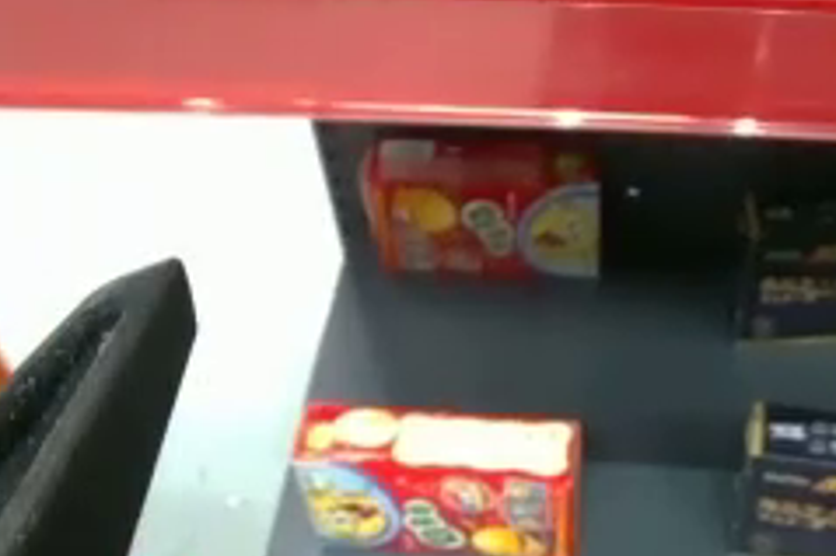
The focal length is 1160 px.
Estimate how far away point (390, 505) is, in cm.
70.5
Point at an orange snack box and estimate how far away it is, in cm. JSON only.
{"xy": [480, 201], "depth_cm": 81.1}
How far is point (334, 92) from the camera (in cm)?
33.7
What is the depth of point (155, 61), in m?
0.339
